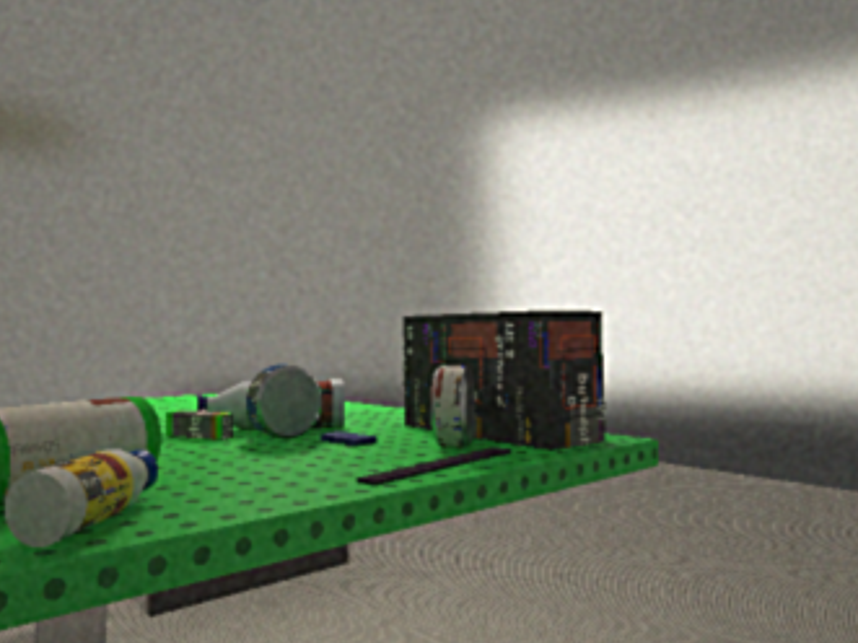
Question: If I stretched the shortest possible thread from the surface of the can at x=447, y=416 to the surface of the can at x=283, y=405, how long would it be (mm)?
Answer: 147 mm

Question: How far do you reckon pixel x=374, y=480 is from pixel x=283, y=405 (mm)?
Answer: 259 mm

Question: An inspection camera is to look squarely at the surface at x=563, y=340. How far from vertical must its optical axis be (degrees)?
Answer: 90 deg

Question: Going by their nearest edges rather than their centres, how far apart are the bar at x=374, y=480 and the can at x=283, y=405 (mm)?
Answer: 209 mm

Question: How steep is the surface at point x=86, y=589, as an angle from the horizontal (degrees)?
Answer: 90 deg

